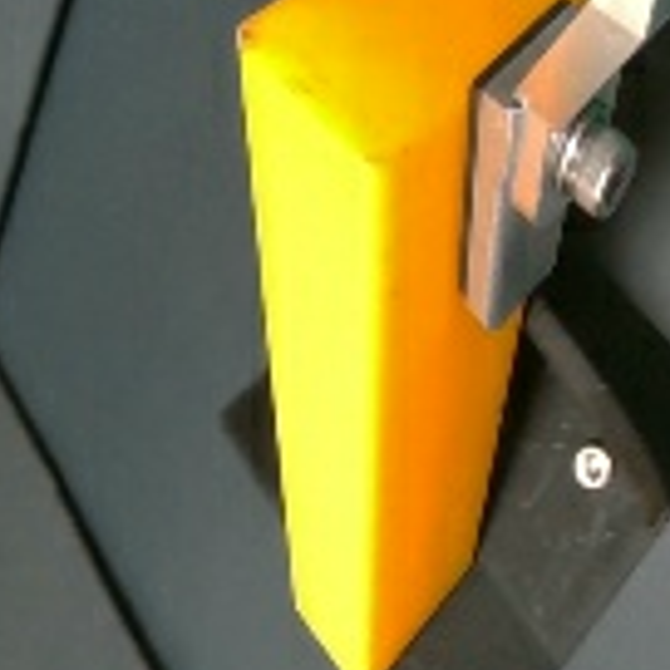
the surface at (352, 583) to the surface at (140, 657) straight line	20 cm.
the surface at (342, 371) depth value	14 cm.
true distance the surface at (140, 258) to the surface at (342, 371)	22 cm.
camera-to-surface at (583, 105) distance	10 cm.
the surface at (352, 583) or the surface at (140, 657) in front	The surface at (352, 583).
